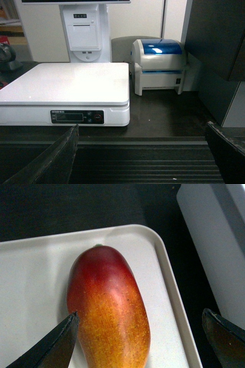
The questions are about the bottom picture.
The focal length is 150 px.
- Can you tell me the distance from the gripper's fingers to the mango located at (109, 310)?
- Around 0.8 inches, I'd say.
